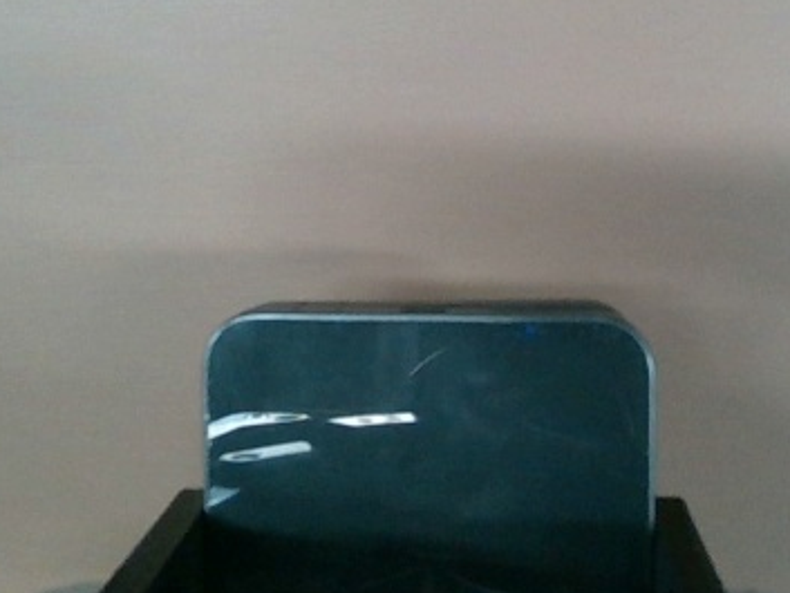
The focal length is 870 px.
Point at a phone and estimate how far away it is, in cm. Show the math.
Pixel: (433, 468)
Opposite edges: (209, 524), (652, 524)
Size in pixels = 652 - 209 = 443 px
Actual size: about 7.0 cm
Distance from the camera = focal length * actual size / size in pixels = 870 * 7.0 / 443 = 13.7 cm
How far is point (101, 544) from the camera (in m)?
0.22
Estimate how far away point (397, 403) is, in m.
0.14
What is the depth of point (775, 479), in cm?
21.8
